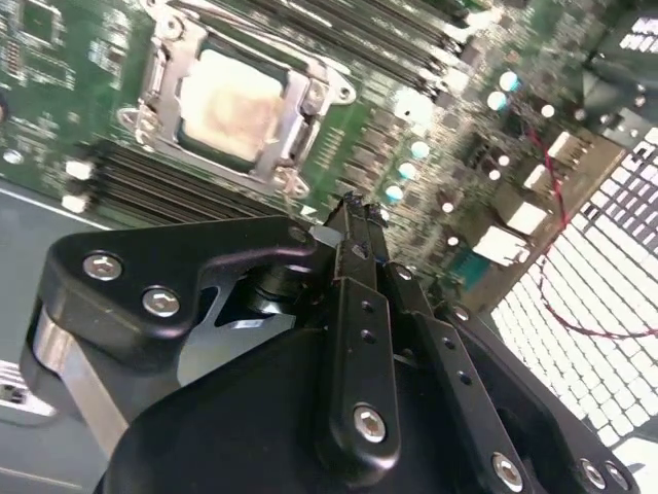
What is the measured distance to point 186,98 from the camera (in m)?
0.191

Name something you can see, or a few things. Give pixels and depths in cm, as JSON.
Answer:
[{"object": "circuit board", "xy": [62, 62], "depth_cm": 19.0}]

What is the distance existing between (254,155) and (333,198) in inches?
1.89

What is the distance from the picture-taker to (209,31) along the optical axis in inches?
7.00

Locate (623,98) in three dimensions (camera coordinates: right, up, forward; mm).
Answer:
(129, 64, 176)

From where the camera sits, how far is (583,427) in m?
0.089

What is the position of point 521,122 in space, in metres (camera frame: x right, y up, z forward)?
(0.094, 0.059, 0.196)

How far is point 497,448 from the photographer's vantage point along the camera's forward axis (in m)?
0.068

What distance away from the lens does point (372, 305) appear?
0.093m

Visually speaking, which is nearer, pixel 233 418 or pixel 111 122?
pixel 233 418

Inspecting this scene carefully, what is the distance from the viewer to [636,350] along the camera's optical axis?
138 mm

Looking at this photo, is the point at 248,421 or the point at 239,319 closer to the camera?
the point at 248,421

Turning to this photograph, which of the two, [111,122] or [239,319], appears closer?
[239,319]

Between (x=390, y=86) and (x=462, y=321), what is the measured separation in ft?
0.414

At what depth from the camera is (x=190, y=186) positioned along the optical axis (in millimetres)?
220

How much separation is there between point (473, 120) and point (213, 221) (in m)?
0.155

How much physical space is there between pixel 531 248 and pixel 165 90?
19.4 cm

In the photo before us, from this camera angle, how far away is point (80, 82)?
195mm
